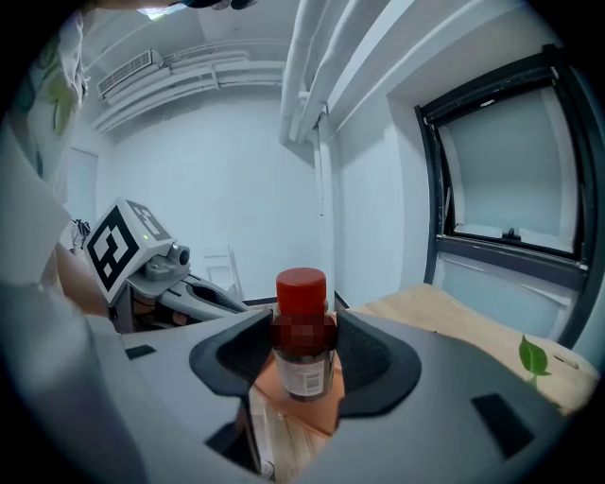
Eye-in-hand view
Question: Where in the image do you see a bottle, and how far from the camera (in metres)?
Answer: (302, 340), 0.08 meters

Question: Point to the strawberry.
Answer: I'd need a view that shows the strawberry, and this one doesn't.

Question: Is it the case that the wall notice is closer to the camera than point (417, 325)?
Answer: The camera can't see the wall notice from here.

